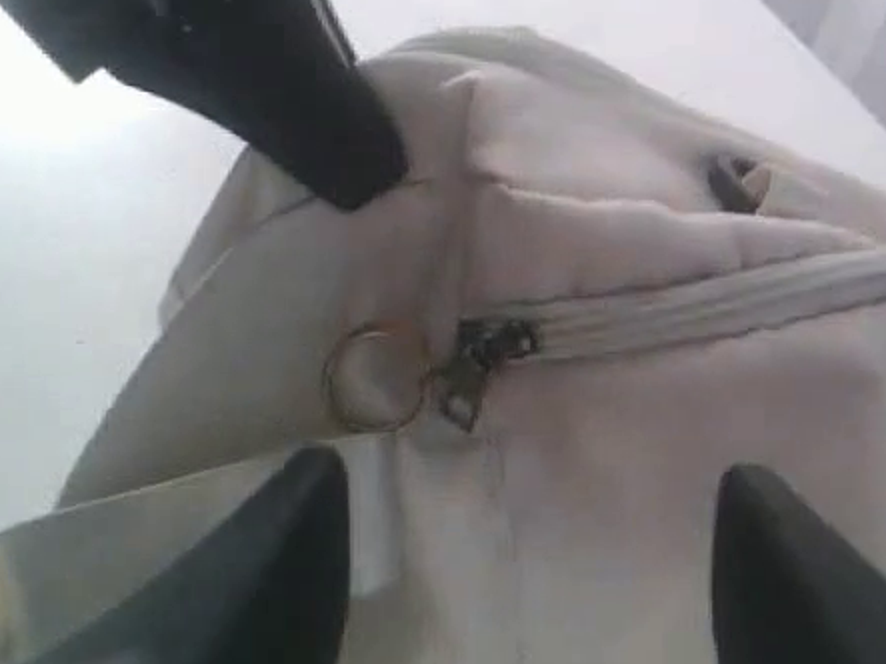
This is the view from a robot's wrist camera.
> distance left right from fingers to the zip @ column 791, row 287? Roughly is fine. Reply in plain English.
About 0.07m right, I think.
